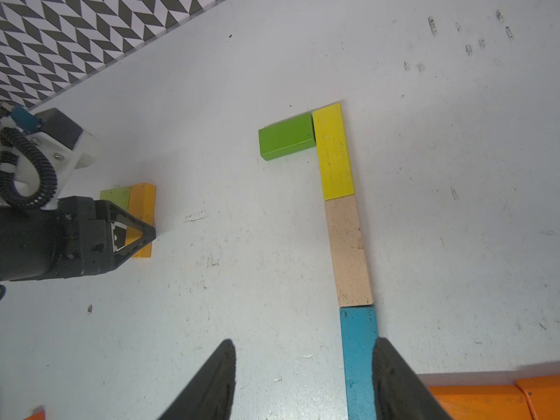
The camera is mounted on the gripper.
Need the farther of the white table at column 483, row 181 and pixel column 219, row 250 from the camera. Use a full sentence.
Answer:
Between pixel column 219, row 250 and the white table at column 483, row 181, the one that lies farther from the camera is pixel column 219, row 250.
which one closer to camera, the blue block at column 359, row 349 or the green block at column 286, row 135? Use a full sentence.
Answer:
The nearer to the camera, of the blue block at column 359, row 349 and the green block at column 286, row 135, is the blue block.
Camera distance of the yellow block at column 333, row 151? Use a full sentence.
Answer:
The distance between the lens and the yellow block at column 333, row 151 is 0.22 m.
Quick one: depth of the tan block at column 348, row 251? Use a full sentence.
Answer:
Judging by eye, the tan block at column 348, row 251 is 0.20 m from the camera.
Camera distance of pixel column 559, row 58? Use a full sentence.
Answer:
The range from the camera to pixel column 559, row 58 is 0.18 m.
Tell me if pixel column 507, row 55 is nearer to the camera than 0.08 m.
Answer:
no
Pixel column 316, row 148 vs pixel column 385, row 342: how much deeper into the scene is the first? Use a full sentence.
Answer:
Relative to pixel column 385, row 342, pixel column 316, row 148 is further back by 0.14 m.
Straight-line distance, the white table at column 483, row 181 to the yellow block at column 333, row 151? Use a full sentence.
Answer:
Going straight from the white table at column 483, row 181 to the yellow block at column 333, row 151 covers 0.12 m.
